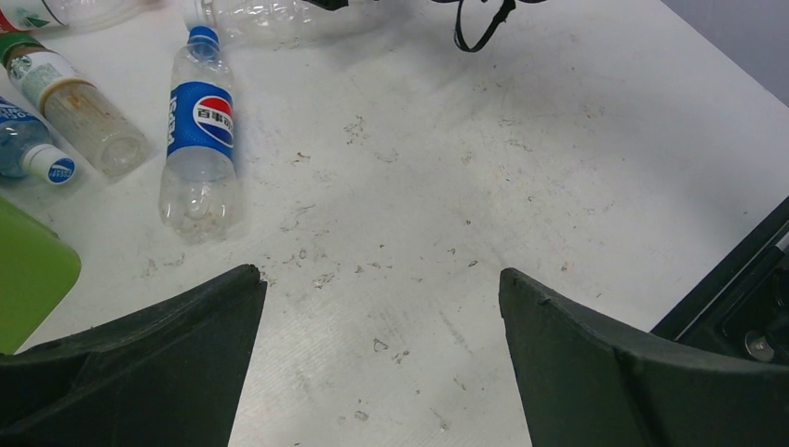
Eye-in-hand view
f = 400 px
- If this photo were printed on thin paper and viewed from the back against a light, which side would the bottle at column 73, row 104 be on, right or left?
- Right.
- If the bottle at column 73, row 104 swapped spots with whatever lies at the centre of the frame, would the bottle at column 73, row 104 head right or left?
- Right.
